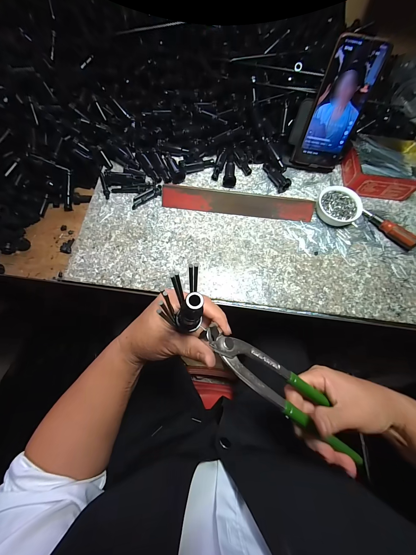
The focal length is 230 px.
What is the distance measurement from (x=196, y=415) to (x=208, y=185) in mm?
393

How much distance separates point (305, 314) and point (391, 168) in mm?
336

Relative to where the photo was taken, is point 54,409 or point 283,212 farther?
point 283,212

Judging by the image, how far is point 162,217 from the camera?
39.3cm

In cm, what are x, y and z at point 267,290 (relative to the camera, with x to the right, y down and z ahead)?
(9.2, 2.1, 35.5)

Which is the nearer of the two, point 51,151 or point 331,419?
point 331,419

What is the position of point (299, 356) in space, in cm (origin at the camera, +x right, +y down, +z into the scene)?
(20.6, 17.8, 51.4)

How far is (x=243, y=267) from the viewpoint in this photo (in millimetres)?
367

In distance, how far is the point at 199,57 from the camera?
0.45m

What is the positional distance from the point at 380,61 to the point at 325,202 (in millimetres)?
197

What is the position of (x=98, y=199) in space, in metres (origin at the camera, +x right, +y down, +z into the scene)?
(-0.191, -0.135, 0.399)

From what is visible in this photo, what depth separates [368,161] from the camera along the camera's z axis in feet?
1.38

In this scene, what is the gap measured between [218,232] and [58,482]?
0.37m

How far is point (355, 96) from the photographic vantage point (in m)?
0.36

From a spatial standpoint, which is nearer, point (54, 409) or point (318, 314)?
point (54, 409)

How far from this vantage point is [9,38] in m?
0.38

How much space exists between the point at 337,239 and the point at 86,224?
42.7 cm

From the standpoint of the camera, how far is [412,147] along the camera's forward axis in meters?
0.43

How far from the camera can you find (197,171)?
0.43 metres

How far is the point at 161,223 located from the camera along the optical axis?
389 millimetres

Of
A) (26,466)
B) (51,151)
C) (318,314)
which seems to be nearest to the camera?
(26,466)

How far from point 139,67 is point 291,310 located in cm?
58.3

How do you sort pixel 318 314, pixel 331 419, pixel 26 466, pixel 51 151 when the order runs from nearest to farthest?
pixel 331 419 < pixel 26 466 < pixel 318 314 < pixel 51 151
